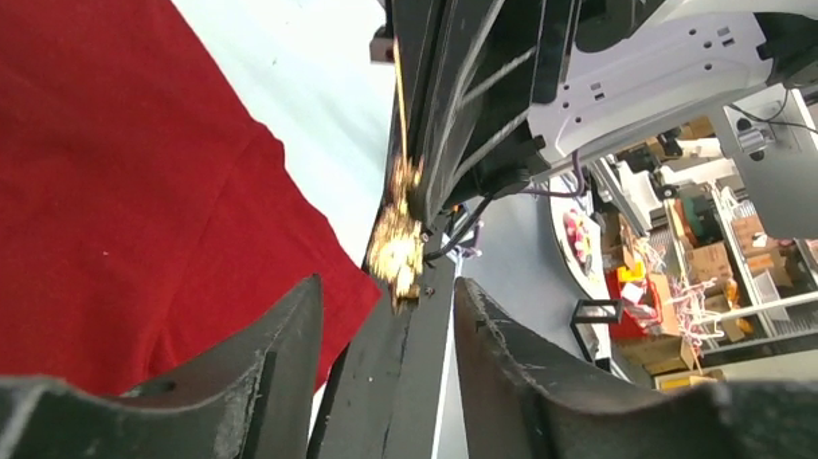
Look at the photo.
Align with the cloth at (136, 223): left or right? left
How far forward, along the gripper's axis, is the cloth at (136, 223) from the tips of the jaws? about 121 millimetres
